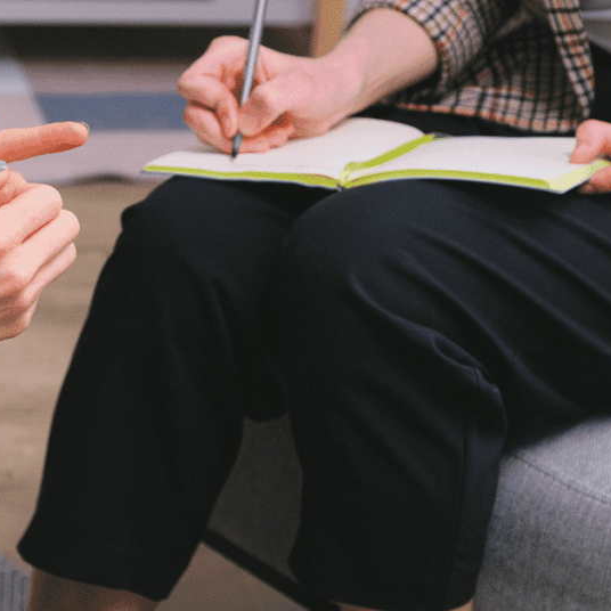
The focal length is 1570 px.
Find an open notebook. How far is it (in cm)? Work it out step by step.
Position in the image: (392, 160)
Edges: (147, 163), (605, 160)
Size in pixels = √((605 - 147)² + (163 - 160)²) = 458 px
Real size ≈ 28.0 cm
Depth = focal length × real size / size in pixels = 1570 × 28.0 / 458 = 96.0 cm
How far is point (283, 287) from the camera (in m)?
0.915
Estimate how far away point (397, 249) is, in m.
0.887
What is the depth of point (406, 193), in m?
0.913
